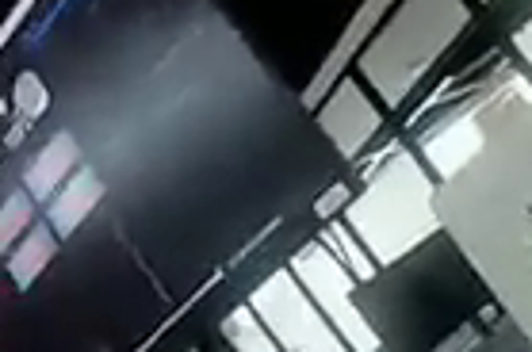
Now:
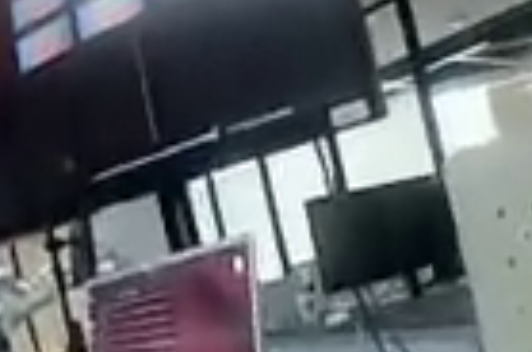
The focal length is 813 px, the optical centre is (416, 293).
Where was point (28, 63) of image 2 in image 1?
[24, 280]
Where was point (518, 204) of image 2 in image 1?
[515, 213]
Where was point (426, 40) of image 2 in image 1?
[394, 99]
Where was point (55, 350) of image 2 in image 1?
out of view
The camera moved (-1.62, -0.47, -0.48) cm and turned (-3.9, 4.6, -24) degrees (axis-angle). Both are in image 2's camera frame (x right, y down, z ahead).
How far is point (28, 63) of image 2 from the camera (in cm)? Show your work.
In image 1: (24, 280)
Lens distortion: too large to triangulate
Depth by eye ≈ 69.2 cm
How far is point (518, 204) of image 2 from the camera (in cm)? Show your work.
In image 1: (515, 213)
Lens distortion: small
Corrected for the turn = (515, 213) rotated by (3.9, -4.6, 24) degrees = (487, 193)
Shift in x = 487 - 518 = -31 px
Pixels from centre = 487 - 416 = 71 px
Depth = (focal length · move right - pixels from centre · move ahead) / shift = (813 · (-1.62) - 71 · (-0.48)) / (-31) = (-1317.06 - (-34.08)) / (-31) = -1282.98 / (-31) = 41.4 cm
